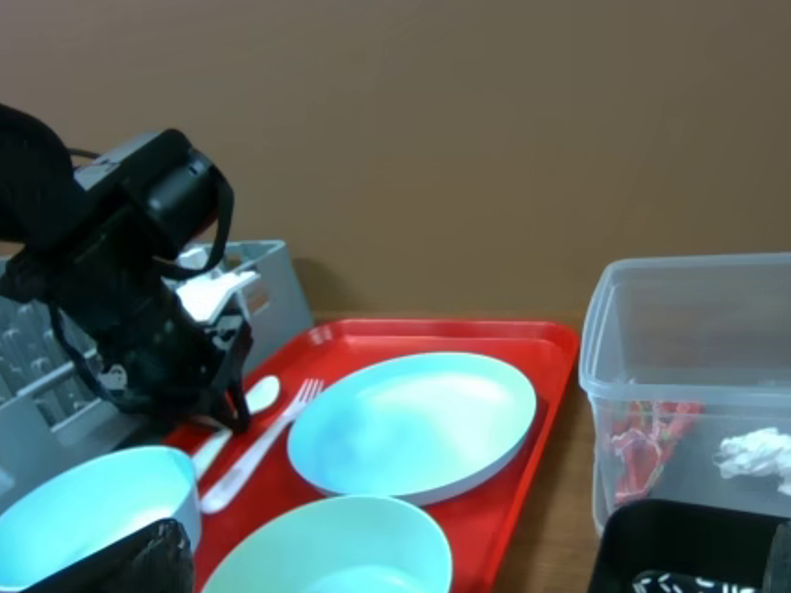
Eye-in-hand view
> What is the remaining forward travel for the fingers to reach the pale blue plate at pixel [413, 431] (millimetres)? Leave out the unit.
310
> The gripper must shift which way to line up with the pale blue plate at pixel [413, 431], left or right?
left
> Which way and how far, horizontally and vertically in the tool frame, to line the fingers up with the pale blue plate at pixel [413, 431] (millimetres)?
52 left, 186 down
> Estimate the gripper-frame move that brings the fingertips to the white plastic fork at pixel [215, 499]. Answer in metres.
0.18 left, 0.21 down, 0.25 forward
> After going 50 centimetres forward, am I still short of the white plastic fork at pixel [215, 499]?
No
